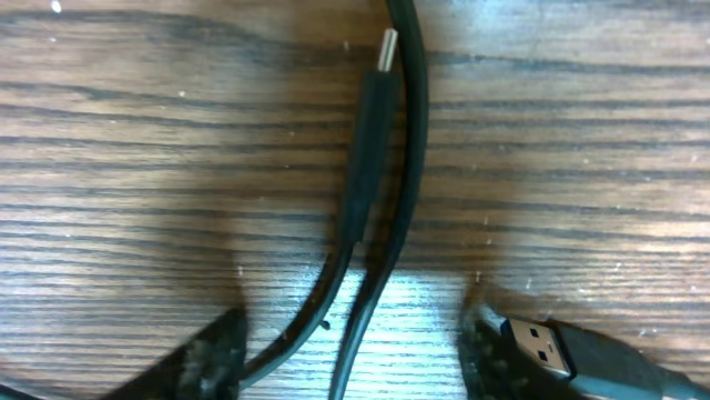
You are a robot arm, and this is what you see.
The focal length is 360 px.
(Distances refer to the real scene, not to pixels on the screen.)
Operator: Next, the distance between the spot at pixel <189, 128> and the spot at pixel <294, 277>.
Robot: Roughly 0.042m.
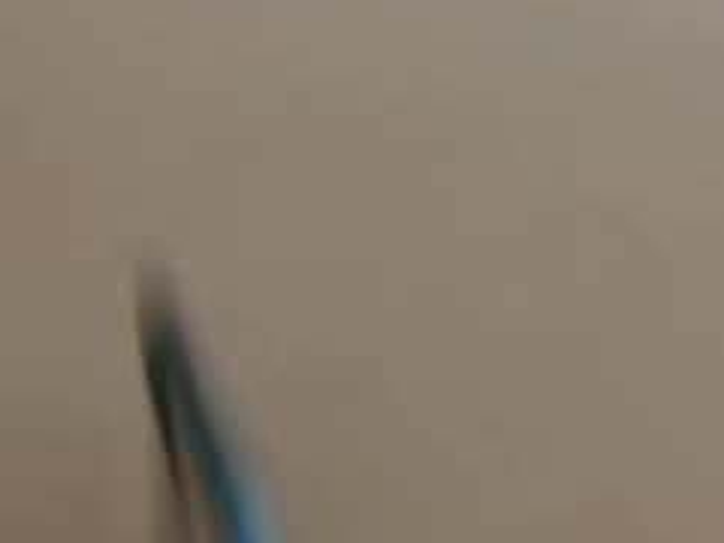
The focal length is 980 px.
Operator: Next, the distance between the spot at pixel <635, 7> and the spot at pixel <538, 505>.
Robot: Roughly 0.157m.
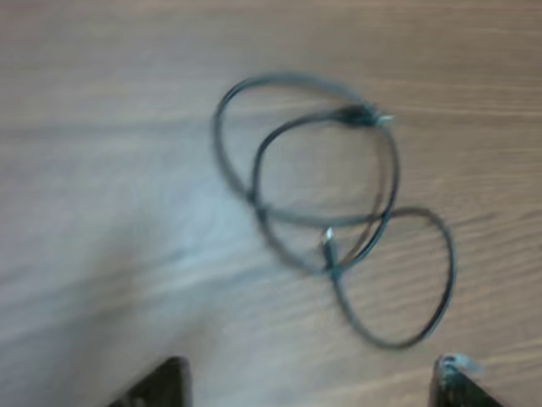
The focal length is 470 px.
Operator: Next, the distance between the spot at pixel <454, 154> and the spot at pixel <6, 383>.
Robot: Roughly 0.375m.
